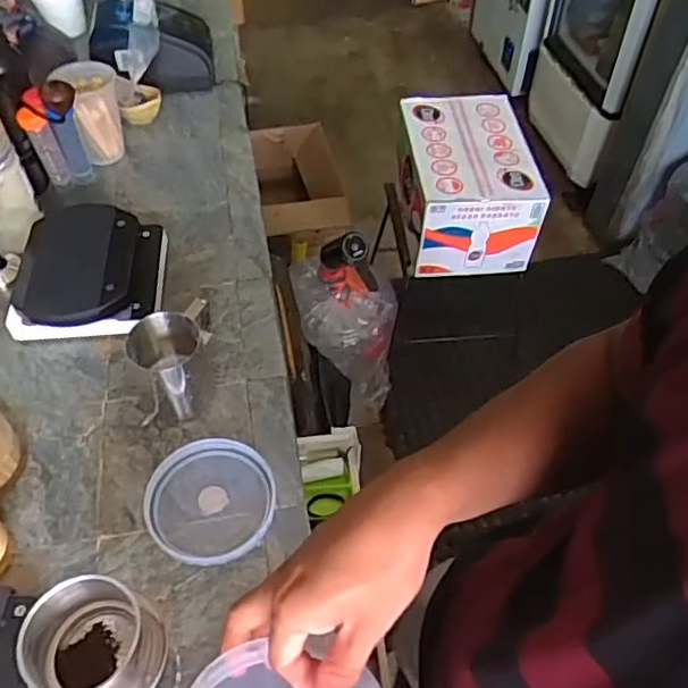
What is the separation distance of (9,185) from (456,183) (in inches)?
36.72

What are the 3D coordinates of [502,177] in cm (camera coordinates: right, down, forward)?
(36.0, -37.8, 148.9)

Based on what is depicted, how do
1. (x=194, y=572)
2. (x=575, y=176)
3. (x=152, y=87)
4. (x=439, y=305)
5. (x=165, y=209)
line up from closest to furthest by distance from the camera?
(x=194, y=572) < (x=165, y=209) < (x=152, y=87) < (x=439, y=305) < (x=575, y=176)

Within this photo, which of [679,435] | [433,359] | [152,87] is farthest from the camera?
[433,359]

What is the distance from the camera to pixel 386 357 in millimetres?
1806

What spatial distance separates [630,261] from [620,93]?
57.3 cm

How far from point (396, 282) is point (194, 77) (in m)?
1.26

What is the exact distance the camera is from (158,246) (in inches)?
32.07

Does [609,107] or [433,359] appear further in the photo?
[609,107]

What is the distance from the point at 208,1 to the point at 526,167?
0.77 metres

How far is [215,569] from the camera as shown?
579mm

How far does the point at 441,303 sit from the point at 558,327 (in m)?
0.42

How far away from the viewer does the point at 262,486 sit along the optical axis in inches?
24.88

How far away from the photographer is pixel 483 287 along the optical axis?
214.8cm

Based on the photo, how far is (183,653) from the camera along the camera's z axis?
1.767ft

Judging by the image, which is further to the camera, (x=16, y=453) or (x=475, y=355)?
(x=475, y=355)

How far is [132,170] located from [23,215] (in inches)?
6.20

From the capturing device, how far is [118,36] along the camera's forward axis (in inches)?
38.26

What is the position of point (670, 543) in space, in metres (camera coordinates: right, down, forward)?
(0.141, 0.086, 0.283)

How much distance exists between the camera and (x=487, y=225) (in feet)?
4.86

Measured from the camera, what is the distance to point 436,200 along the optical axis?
1.43m

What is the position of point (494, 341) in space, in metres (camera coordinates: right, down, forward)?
(0.457, -0.009, 1.990)
